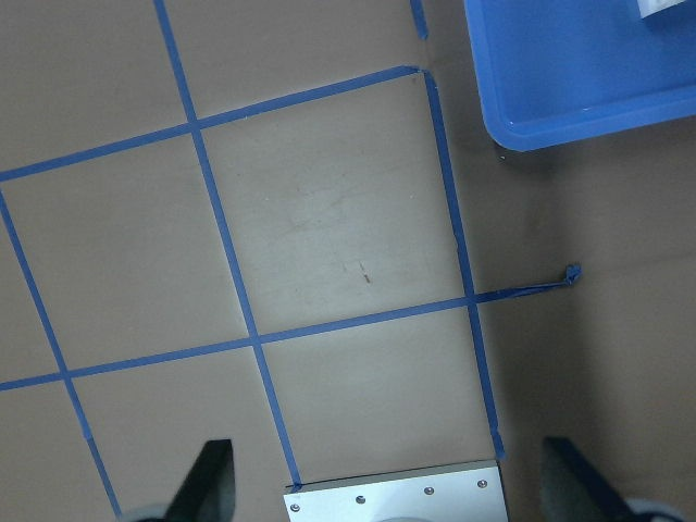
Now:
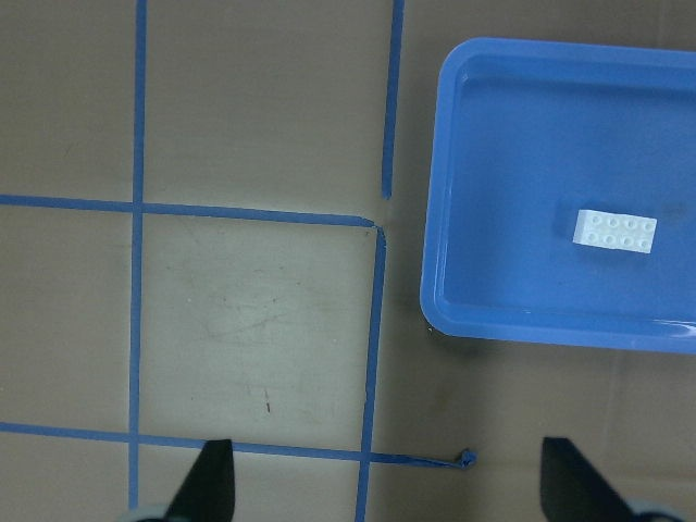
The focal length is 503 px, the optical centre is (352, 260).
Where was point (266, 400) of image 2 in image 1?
[364, 272]
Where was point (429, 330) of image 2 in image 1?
[501, 158]
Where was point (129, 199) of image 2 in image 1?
[184, 120]
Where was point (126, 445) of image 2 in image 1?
[251, 348]
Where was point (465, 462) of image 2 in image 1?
[571, 278]
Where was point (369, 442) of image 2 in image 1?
[471, 285]
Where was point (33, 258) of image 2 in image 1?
[119, 203]
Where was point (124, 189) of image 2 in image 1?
[177, 113]
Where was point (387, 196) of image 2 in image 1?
[424, 35]
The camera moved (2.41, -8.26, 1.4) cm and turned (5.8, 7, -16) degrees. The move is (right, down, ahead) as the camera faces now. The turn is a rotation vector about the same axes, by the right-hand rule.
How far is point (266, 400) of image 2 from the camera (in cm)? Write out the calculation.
Same point in image 1: (364, 272)
Lens distortion: small
Without the rotation = (364, 272) rotated by (-5.8, -7, 16) degrees = (292, 317)
Disparity in y = 317 - 400 = -83 px
Pixels from centre = 317 - 260 = 57 px
Depth = (focal length * move down - pixels from centre * move ahead) / disparity = (503 * (-8.26) - 57 * 1.4) / (-83) = (-4154.78 - 79.8) / (-83) = -4234.58 / (-83) = 51.0 cm
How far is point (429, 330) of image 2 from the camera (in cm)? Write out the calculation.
Same point in image 1: (501, 158)
Lens distortion: small
Without the rotation = (501, 158) rotated by (-5.8, -7, 16) degrees = (450, 246)
Disparity in y = 246 - 330 = -84 px
Pixels from centre = 246 - 260 = -14 px
Depth = (focal length * move down - pixels from centre * move ahead) / disparity = (503 * (-8.26) - (-14) * 1.4) / (-84) = (-4154.78 - (-19.6)) / (-84) = -4135.18 / (-84) = 49.2 cm
